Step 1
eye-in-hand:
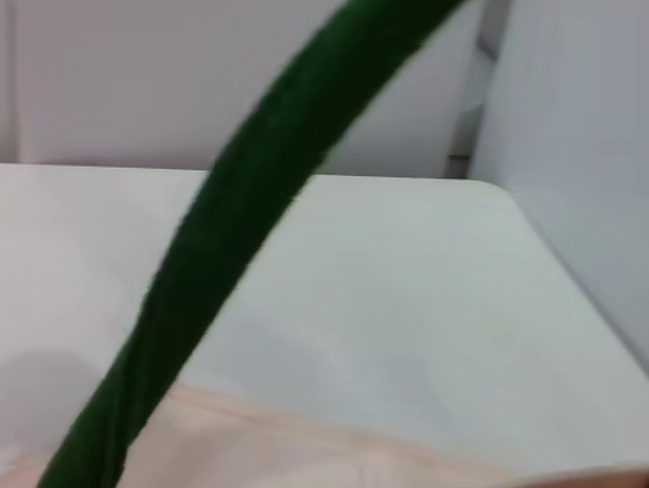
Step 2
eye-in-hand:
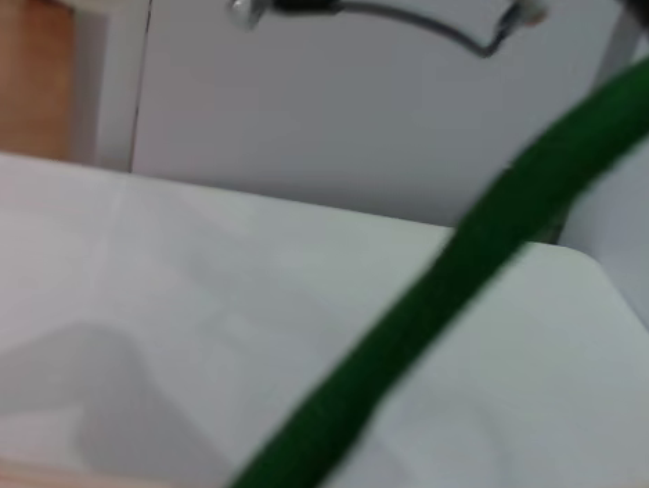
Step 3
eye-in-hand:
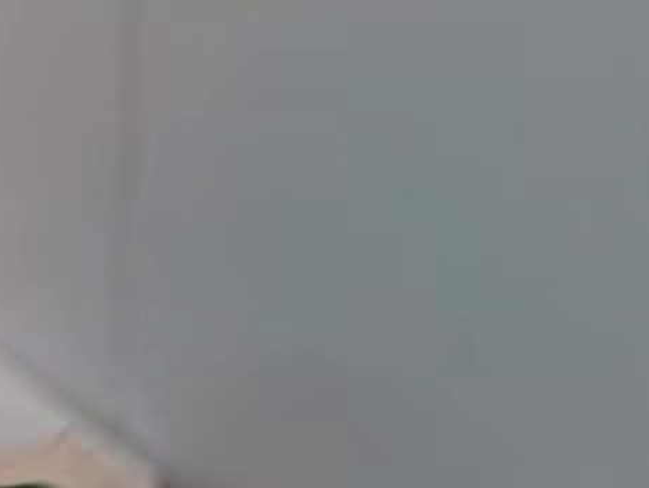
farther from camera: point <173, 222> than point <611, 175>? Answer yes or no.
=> yes
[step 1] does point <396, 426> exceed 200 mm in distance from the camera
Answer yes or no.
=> yes
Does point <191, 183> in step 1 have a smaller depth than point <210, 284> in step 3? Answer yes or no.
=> no
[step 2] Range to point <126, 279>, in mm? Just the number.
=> 536
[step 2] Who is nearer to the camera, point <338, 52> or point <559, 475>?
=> point <559, 475>
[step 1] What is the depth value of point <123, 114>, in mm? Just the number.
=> 692
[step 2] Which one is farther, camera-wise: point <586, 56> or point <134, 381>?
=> point <586, 56>
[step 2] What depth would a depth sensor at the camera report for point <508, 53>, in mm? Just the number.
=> 715
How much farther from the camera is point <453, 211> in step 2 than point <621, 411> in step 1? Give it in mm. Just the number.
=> 275
